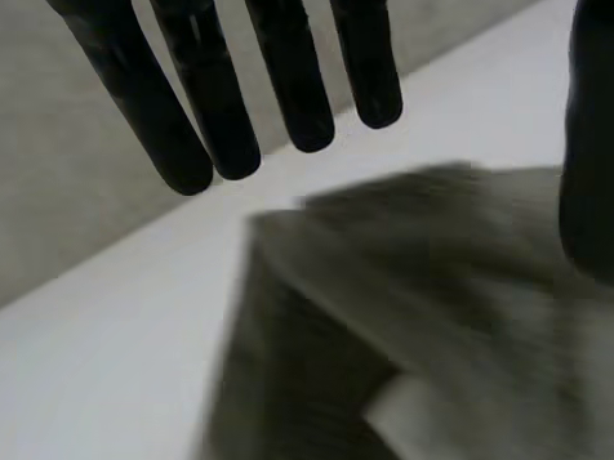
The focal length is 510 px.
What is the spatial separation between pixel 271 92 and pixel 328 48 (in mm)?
99

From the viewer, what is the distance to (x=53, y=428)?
334 mm

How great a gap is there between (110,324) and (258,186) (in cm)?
23.1

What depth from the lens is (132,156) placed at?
0.64 m

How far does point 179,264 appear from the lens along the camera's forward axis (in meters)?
0.48

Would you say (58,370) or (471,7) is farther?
(471,7)

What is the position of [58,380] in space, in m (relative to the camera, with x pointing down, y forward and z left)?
(0.111, 0.388, 0.182)

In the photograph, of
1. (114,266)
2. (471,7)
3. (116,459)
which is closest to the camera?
(116,459)

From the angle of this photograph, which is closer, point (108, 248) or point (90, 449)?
point (90, 449)

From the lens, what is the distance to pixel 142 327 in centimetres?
40.2

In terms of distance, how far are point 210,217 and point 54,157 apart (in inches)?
8.11

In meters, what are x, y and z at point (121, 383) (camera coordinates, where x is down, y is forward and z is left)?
(0.101, 0.344, 0.121)

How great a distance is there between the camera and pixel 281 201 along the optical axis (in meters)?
0.51

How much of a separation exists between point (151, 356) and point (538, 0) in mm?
763

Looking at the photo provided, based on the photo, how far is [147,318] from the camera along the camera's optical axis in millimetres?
412

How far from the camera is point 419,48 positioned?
0.72m

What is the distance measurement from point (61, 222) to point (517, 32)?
64.0cm

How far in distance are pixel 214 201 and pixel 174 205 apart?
85mm

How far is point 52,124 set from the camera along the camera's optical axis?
0.60 m

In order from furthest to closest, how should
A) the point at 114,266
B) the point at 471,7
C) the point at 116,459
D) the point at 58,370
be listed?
the point at 471,7 → the point at 114,266 → the point at 58,370 → the point at 116,459

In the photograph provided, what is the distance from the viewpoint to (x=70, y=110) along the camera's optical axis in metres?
0.60

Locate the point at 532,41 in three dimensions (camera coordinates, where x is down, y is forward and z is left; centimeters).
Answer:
(-23.7, 60.9, -28.3)

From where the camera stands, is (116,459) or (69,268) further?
(69,268)
